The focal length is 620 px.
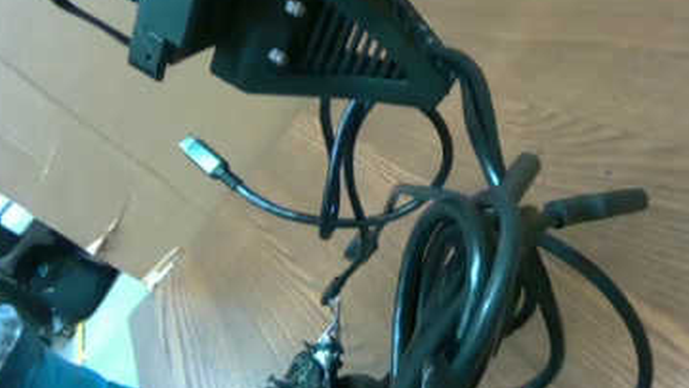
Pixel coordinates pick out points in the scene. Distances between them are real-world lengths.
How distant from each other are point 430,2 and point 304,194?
35.6 cm

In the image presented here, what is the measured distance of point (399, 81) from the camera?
22.9 centimetres

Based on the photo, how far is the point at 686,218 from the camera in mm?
418

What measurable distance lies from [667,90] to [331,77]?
15.13 inches

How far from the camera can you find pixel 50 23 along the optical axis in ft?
2.804

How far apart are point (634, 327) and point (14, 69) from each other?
0.821 m

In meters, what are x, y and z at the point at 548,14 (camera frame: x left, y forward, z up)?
(-0.236, 0.687, 0.207)

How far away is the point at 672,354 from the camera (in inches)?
14.70

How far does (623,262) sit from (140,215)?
0.751 m

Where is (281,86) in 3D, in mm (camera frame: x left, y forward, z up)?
(24, 237, 41)

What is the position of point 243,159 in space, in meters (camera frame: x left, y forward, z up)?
(0.163, 1.029, 0.057)

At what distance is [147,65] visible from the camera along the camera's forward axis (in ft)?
0.720

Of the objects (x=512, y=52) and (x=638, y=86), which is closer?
(x=638, y=86)

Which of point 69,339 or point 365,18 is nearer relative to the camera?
point 365,18

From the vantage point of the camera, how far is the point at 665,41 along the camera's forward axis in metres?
0.531

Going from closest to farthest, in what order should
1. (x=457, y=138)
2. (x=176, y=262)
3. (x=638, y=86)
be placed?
(x=638, y=86) → (x=457, y=138) → (x=176, y=262)

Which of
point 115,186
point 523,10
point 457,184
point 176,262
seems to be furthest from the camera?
point 176,262

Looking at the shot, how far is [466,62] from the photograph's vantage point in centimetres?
22.5

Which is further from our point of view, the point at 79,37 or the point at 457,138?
the point at 79,37

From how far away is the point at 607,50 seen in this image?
579mm

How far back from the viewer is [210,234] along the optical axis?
98.4cm

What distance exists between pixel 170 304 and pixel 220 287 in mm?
120

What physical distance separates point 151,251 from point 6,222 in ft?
1.914
